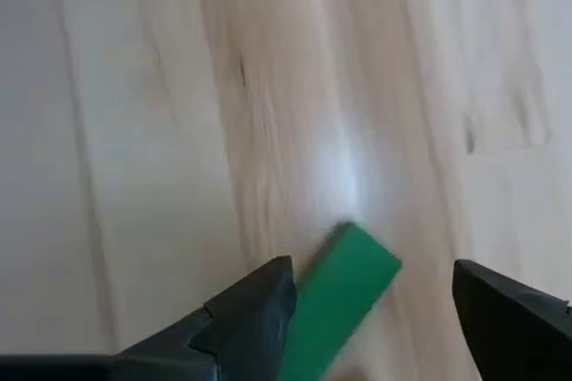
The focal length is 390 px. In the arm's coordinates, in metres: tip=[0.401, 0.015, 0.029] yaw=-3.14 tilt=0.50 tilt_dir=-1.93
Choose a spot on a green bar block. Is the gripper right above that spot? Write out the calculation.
Green bar block: at (352, 272)
Going straight down, the gripper lands at: (360, 268)
Gap right in the image ≈ -0.003 m
Gap up in the image ≈ -0.001 m
Image right, in the arm's axes = (cos(yaw), sin(yaw)) = (cos(-3.14), sin(-3.14)) = (-1.000, -0.002)
Image up, in the arm's axes = (-sin(yaw), cos(yaw)) = (0.002, -1.000)
Move = gap right · image right + gap up · image up = -0.003 · (-1.000, -0.002) + (-0.001) · (0.002, -1.000) = (0.003, 0.001) m
Target = tip + move = (0.401, 0.015) + (0.003, 0.001) = (0.404, 0.016) m
Length of the move = √(0.003² + 0.001²) = 0.003 m
Lined up (within 0.02 m)? 0.003 < 0.02, so yes
